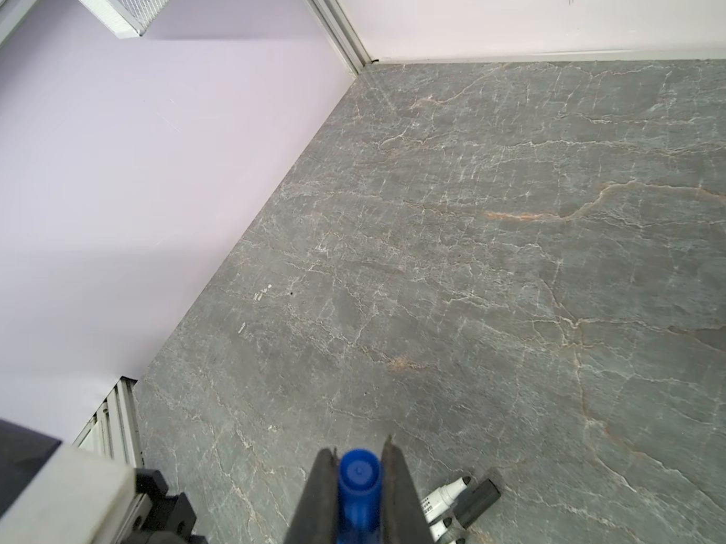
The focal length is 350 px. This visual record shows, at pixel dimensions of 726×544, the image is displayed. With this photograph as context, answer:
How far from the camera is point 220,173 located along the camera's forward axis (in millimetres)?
606

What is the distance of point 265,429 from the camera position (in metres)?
0.404

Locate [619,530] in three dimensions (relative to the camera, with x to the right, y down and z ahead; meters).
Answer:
(0.153, 0.145, 0.217)

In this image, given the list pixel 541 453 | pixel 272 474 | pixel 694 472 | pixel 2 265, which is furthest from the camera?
pixel 2 265

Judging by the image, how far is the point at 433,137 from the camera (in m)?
0.464

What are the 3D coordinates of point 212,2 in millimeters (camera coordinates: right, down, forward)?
(-228, -381, 522)

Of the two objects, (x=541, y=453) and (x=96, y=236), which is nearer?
(x=541, y=453)

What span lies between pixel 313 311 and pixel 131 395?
16.18 inches

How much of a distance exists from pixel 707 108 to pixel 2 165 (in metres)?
0.770

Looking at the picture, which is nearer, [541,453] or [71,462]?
[71,462]

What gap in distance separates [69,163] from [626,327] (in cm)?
67.1

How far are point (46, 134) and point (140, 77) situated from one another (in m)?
0.142

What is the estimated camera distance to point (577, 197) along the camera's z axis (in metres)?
0.321

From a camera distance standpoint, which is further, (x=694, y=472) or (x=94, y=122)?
(x=94, y=122)

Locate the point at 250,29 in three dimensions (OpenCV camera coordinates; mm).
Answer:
(-182, -368, 563)

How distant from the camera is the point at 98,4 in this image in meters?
0.385

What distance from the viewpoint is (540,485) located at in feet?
0.809

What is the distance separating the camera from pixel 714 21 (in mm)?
311

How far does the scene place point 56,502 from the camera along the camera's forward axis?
0.088 meters

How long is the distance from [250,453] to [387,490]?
1.252 feet

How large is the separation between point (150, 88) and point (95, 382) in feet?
1.554

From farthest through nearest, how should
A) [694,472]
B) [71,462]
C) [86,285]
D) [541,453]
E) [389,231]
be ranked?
1. [86,285]
2. [389,231]
3. [541,453]
4. [694,472]
5. [71,462]

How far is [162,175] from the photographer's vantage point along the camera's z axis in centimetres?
55.6
